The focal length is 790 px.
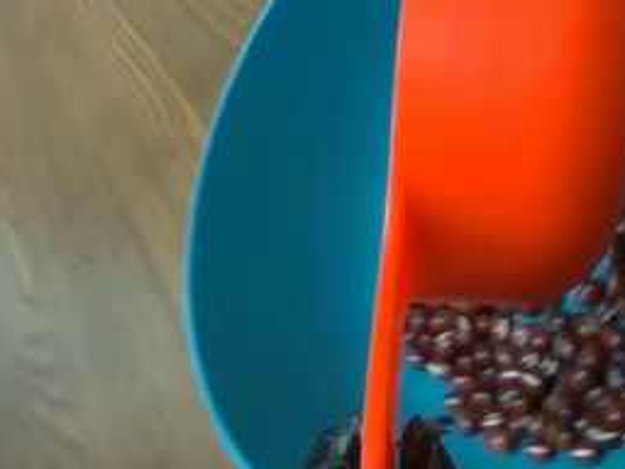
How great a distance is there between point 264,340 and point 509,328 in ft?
0.20

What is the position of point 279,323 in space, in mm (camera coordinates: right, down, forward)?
(-8, 23, 209)

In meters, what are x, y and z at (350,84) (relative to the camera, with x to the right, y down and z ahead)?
(0.012, -0.044, 0.231)

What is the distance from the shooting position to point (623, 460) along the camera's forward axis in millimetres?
161

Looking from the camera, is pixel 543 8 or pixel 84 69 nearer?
pixel 543 8

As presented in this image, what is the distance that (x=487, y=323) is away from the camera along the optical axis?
0.20 m

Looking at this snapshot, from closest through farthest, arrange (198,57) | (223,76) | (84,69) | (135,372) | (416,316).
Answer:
(416,316) < (135,372) < (223,76) < (198,57) < (84,69)

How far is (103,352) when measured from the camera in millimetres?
434

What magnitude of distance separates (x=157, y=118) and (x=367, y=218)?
0.903 ft

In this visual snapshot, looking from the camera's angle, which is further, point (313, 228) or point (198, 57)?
point (198, 57)

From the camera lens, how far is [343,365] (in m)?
0.21

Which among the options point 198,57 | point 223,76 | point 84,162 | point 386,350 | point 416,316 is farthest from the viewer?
point 84,162

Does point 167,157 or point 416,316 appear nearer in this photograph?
point 416,316

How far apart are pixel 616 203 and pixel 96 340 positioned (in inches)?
15.00

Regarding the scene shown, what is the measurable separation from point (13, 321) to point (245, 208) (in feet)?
1.18

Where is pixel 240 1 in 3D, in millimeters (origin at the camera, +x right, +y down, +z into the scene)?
(-40, -134, 454)

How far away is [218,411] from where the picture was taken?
0.18 meters

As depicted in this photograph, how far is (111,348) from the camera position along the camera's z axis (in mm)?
430

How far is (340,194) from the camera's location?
233 mm

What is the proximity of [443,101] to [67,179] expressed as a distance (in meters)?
0.49

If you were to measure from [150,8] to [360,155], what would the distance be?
356 millimetres

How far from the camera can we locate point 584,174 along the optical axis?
0.305ft

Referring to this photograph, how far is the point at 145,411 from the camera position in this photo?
0.39 meters
